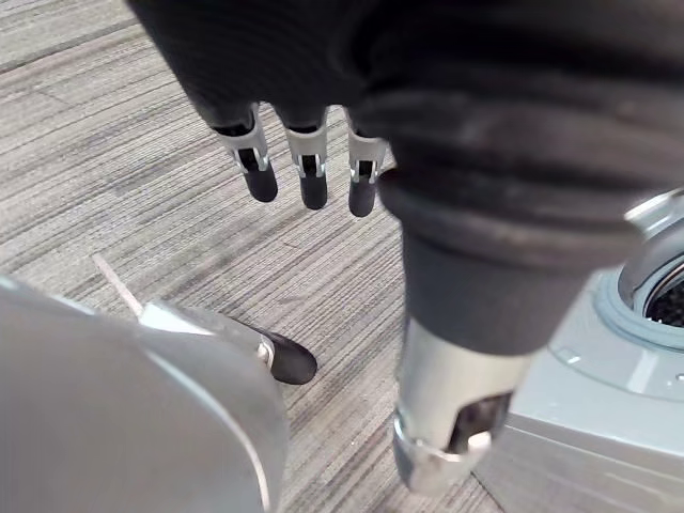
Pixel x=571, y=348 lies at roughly 37.7 cm from the camera.
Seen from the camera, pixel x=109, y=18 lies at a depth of 57.5 cm.
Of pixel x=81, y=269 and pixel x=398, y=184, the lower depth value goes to pixel x=398, y=184.
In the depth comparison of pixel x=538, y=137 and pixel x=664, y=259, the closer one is pixel x=538, y=137.
